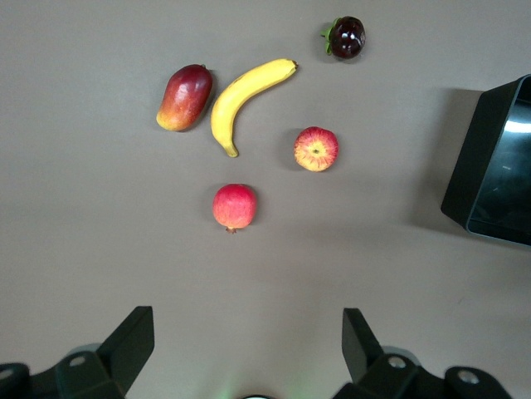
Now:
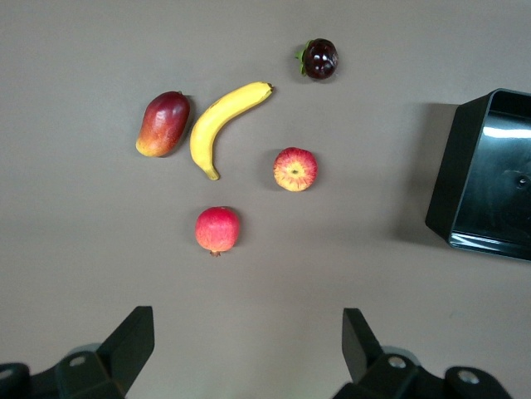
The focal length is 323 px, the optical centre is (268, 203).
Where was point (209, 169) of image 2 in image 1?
[228, 146]
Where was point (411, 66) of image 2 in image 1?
[438, 49]
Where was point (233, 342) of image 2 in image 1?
[243, 319]
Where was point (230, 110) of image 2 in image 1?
[253, 87]
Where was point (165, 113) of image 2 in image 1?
[188, 86]
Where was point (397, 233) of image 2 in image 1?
[412, 218]
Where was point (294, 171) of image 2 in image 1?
[316, 151]
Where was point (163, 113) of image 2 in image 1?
[186, 86]
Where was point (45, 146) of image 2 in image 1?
[64, 116]
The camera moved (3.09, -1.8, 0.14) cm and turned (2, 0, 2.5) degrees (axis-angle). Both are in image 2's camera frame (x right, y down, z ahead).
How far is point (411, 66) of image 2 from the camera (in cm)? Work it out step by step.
In image 1: (438, 49)
Lens distortion: small
Corrected for the turn = (438, 49) rotated by (-2, 0, -2.5) degrees = (429, 56)
Shift in x = 429 - 411 = 18 px
Pixels from centre = 429 - 268 = 161 px
Depth = (focal length * move right - pixels from centre * move ahead) / shift = (323 * 3.09 - 161 * 0.14) / 18 = (998.07 - 22.54) / 18 = 975.53 / 18 = 54.2 cm
